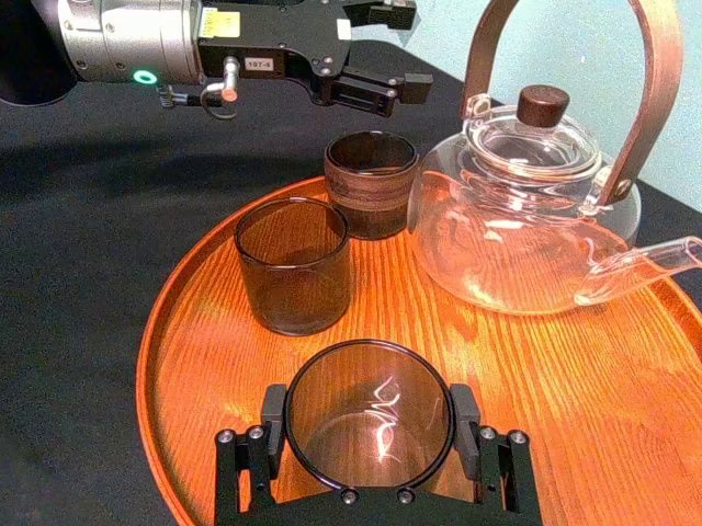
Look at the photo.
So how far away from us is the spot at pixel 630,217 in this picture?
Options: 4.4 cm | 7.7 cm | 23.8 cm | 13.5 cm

23.8 cm

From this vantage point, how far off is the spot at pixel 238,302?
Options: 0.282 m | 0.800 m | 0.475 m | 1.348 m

0.282 m

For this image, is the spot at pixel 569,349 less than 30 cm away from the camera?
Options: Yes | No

Yes

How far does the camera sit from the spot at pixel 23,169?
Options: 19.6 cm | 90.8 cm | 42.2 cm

42.2 cm

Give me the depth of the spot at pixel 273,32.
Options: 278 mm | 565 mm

278 mm

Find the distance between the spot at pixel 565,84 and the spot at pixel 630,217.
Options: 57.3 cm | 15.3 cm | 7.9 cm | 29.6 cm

29.6 cm

